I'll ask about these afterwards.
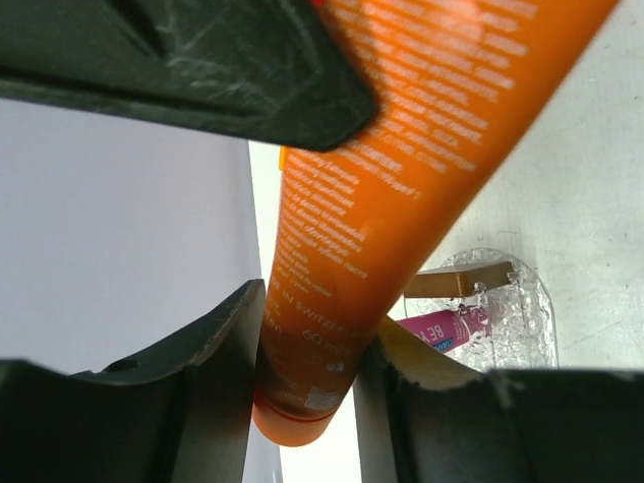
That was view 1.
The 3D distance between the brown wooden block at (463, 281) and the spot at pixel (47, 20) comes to 27 cm.
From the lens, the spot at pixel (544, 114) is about 31 cm away.
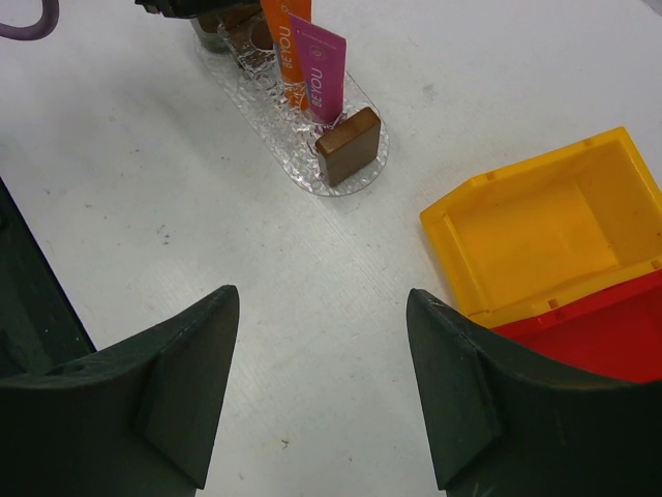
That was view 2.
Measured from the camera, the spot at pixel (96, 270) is 42 cm away.
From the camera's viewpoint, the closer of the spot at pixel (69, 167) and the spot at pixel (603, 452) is the spot at pixel (603, 452).
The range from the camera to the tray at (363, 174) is 42 cm.
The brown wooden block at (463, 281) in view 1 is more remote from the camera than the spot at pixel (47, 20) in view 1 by 23 cm.
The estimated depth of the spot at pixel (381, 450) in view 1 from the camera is 6 cm.
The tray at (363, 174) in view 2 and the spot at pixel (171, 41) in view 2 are 28 cm apart.
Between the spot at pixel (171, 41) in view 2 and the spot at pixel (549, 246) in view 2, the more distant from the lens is the spot at pixel (171, 41) in view 2.
